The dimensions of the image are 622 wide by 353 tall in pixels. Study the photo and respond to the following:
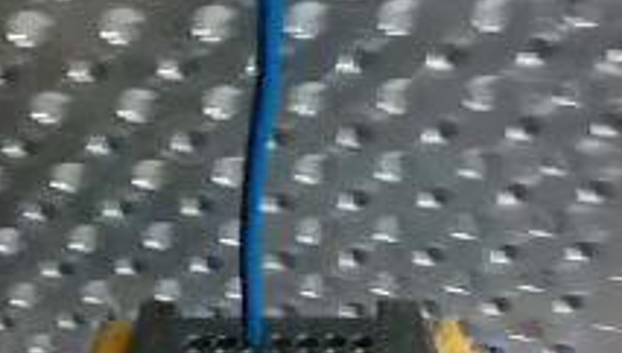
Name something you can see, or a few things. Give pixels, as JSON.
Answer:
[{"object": "cable", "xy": [267, 118]}]

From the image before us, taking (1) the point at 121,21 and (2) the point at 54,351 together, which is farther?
(2) the point at 54,351

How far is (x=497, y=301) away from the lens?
253mm

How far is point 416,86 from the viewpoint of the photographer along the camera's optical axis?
205 mm

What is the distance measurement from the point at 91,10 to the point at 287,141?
0.06 m

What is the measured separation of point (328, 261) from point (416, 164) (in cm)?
3.8

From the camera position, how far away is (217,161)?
21.5 cm

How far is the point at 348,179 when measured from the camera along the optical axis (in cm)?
22.0

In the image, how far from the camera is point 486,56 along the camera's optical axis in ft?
0.66

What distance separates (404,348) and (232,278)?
0.13 metres

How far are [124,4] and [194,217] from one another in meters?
0.06

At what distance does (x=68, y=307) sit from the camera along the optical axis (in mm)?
243

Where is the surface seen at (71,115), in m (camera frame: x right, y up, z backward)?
(-0.056, 0.014, -0.205)

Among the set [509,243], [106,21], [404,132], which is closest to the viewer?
[106,21]

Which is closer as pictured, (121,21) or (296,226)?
(121,21)

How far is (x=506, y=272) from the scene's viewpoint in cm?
24.2

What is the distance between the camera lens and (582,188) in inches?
8.89

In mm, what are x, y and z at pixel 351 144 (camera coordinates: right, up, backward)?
(10, 8, -214)
